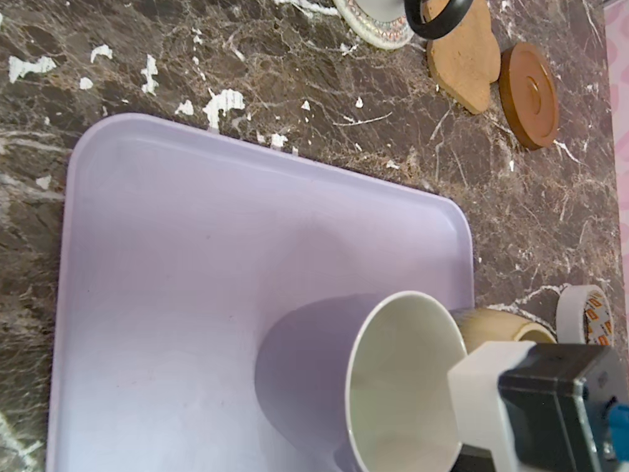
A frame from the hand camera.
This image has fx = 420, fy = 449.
Q: Give me the difference in range between the spot at (180,173) and the spot at (45,189), the first being farther. Tell me briefly.
A: 3.6 cm farther.
Q: how far is the spot at (563,225) from the spot at (180,173) in real life
Tell me briefly.
A: Close to 46.8 cm.
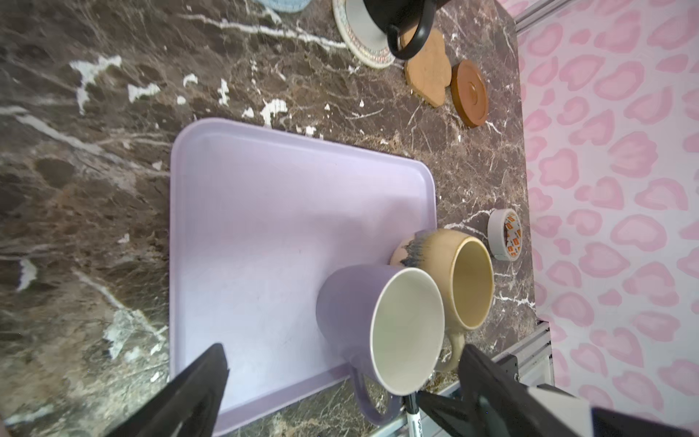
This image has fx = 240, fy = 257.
Q: Give me the difference in range between the spot at (609,255) and the lavender cup at (351,302), the first being farther. Tell me briefly.
A: 33.5 cm farther.
Q: how far is the spot at (241,224) from the lavender cup at (351,302) in real life
Tell me briefly.
A: Close to 10.9 cm.
